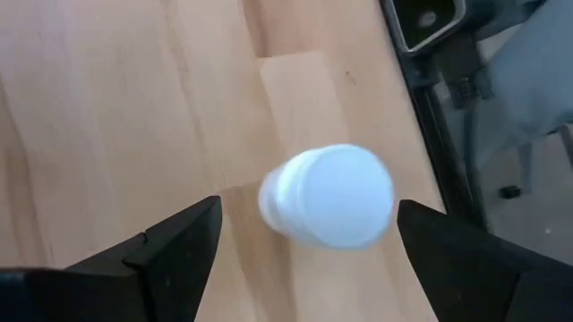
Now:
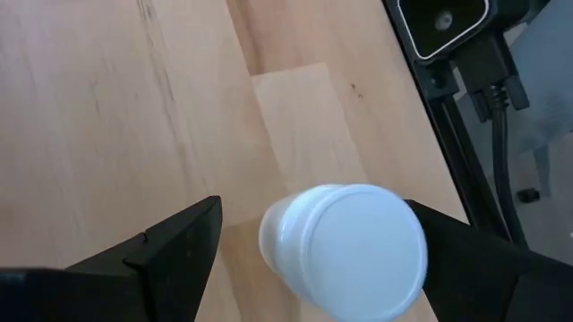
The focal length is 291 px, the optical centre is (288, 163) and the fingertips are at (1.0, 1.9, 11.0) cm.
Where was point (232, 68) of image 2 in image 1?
[241, 50]
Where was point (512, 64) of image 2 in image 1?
[481, 60]
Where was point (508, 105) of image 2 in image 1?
[478, 96]
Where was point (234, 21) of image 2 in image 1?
[244, 7]
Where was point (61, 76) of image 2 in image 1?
[91, 52]
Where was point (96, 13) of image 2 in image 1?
out of view
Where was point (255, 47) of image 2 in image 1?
[262, 33]
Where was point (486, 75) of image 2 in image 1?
[461, 69]
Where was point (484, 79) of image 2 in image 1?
[459, 72]
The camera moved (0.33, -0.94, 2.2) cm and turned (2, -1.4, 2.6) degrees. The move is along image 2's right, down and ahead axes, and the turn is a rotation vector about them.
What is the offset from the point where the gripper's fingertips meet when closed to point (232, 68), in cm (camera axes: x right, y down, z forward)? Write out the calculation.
Same point in image 1: (241, 50)
Lens distortion: small
Corrected for the turn = (241, 50) rotated by (-2, 1.4, -2.6) degrees = (244, 64)
Shift in x = 244 - 232 = 12 px
Pixels from centre = 244 - 288 = -44 px
Depth = (focal length * move right - pixels from centre * move ahead) / shift = (291 * 0.33 - (-44) * 2.2) / 12 = (96.03 - (-96.8)) / 12 = 192.83 / 12 = 16.1 cm
Right of the camera = (x - centre x) * depth / focal length = (232 - 288) * 16.1 / 291 = -3.1 cm
Down from the camera = (y - centre y) * depth / focal length = (68 - 163) * 16.1 / 291 = -5.3 cm
Offset = (right, down, depth) - fingertips = (-3.1, -5.3, 16.1) - (1.0, 1.9, 11.0) = (-4.1, -7.2, 5.1) cm
Between the fingers? no
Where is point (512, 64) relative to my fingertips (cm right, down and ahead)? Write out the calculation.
Same point in image 1: (481, 60)
Lens distortion: small
Corrected for the turn = (481, 60) rotated by (-2, 1.4, -2.6) degrees = (484, 61)
Shift in x = 484 - 512 = -28 px
Pixels from centre = 484 - 288 = 196 px
Depth = (focal length * move right - pixels from centre * move ahead) / shift = (291 * 0.33 - 196 * 2.2) / (-28) = (96.03 - 431.2) / (-28) = -335.17 / (-28) = 12.0 cm
Right of the camera ≈ 9.4 cm
Down from the camera ≈ -4.1 cm
Offset = (right, down, depth) - fingertips = (9.4, -4.1, 12.0) - (1.0, 1.9, 11.0) = (8.4, -6.0, 1.0) cm
Between the fingers? no
